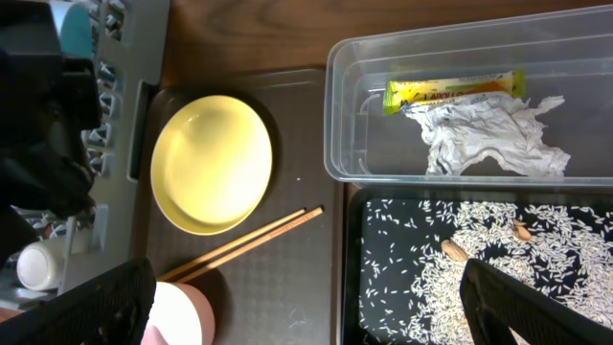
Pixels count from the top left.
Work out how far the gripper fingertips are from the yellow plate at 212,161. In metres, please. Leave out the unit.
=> 0.359
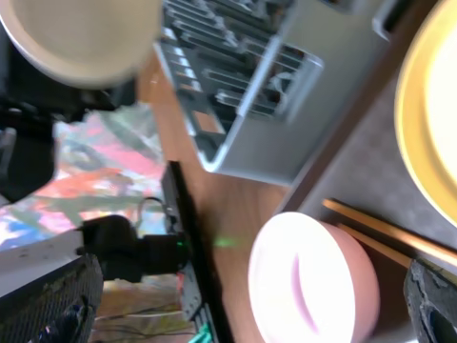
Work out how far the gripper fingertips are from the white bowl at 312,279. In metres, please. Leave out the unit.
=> 0.211
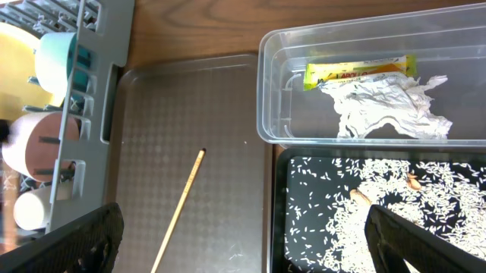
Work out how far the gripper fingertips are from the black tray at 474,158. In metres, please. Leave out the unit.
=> 0.337
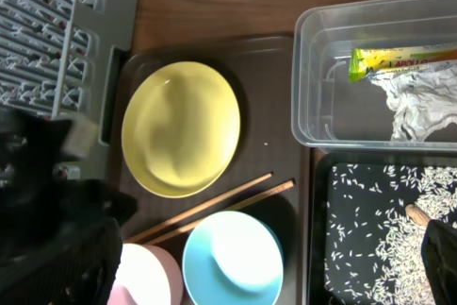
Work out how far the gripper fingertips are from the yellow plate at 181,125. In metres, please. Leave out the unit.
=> 0.361
